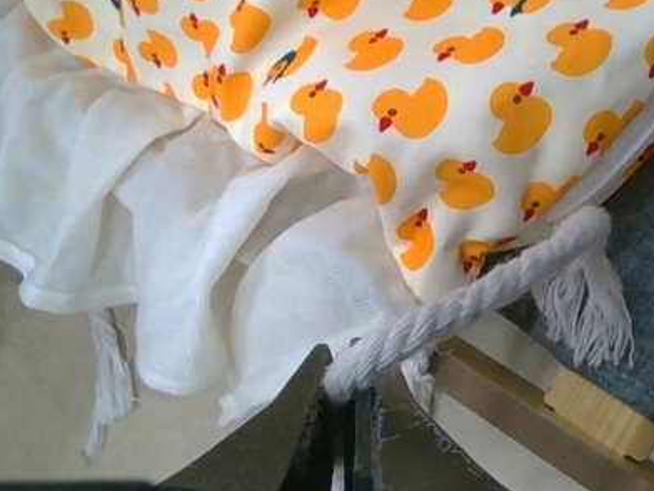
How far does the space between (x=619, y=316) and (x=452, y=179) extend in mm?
58

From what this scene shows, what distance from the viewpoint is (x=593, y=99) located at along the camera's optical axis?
0.512 ft

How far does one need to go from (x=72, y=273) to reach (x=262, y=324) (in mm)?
75

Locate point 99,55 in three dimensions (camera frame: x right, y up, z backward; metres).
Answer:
(-0.083, 0.069, -0.269)

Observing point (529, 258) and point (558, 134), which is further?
point (558, 134)

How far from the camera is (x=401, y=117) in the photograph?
6.41 inches

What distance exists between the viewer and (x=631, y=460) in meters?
0.17

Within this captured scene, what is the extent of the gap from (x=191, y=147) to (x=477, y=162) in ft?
0.33

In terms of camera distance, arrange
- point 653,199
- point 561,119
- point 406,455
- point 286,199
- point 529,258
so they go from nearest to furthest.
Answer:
point 406,455
point 529,258
point 561,119
point 653,199
point 286,199

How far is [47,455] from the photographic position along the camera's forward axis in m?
0.37

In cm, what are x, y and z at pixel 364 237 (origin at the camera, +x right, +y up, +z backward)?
(1.0, 0.2, -18.8)

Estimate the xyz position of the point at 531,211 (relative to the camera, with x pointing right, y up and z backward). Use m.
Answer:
(0.050, 0.008, -0.170)

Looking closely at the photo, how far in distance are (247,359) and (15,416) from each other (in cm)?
22.5

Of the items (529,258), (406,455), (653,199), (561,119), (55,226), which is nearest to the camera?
(406,455)

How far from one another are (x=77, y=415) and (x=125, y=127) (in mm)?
182

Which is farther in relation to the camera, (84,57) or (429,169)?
(84,57)

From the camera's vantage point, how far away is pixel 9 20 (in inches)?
10.80

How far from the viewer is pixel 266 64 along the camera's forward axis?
0.642 ft

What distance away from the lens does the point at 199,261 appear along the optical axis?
203 mm

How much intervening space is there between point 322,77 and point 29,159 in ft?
0.41

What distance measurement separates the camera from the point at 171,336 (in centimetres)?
21.3

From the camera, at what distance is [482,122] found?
0.521ft
